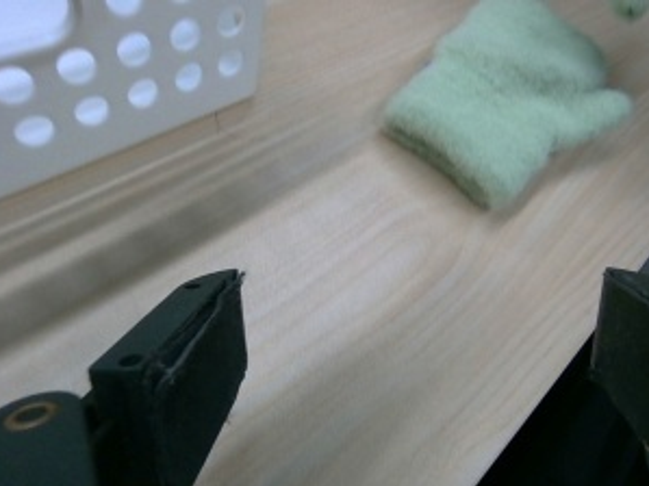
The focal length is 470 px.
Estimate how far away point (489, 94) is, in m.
0.188
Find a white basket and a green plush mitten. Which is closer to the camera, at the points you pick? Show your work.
White basket: pixel (68, 92), depth ≈ 12.1 cm
Green plush mitten: pixel (506, 100), depth ≈ 18.9 cm
Compare the depths: 12.1 < 18.9
Closer: white basket
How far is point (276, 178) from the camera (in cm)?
16.2
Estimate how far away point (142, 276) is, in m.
0.133
